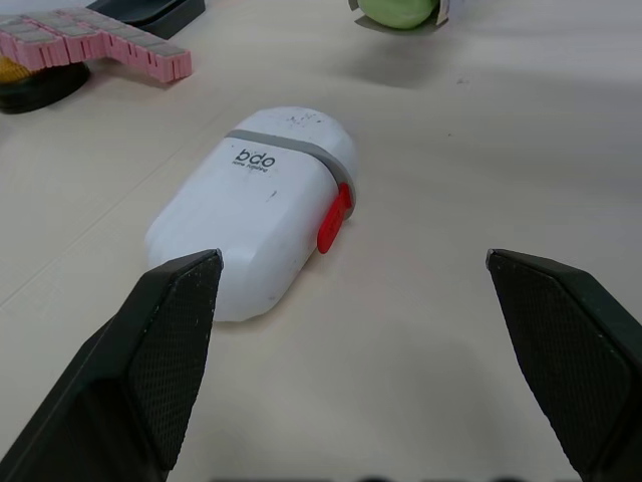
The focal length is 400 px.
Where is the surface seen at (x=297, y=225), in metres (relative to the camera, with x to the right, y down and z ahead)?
(-0.010, -0.006, 0.155)

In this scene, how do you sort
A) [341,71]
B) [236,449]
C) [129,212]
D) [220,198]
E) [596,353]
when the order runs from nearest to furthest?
1. [596,353]
2. [236,449]
3. [220,198]
4. [129,212]
5. [341,71]

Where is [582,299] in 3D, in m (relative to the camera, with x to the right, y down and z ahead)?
(0.045, 0.010, 0.068)

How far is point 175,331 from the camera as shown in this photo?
7.1 centimetres

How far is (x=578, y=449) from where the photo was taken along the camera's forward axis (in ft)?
0.224

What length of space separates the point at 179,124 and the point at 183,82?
63mm

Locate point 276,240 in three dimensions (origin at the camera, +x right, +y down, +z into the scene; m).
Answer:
(-0.017, 0.000, 0.148)

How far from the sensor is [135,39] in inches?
12.17

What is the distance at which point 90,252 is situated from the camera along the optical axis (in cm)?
20.0

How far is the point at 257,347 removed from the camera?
152 mm

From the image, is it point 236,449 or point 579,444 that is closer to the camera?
point 579,444

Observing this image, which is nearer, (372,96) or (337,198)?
(337,198)

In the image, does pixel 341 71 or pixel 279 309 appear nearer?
pixel 279 309

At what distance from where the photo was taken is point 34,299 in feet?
0.604

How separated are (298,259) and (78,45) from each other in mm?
276

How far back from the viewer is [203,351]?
0.086 meters

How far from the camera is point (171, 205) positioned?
162 millimetres

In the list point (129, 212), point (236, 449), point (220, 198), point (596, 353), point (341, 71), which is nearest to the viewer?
point (596, 353)

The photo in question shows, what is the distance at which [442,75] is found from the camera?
26.3 centimetres

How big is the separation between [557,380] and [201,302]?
0.073 meters

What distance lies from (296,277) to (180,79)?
0.232m

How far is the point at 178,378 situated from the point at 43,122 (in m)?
0.320

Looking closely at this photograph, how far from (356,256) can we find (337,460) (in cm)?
8.5
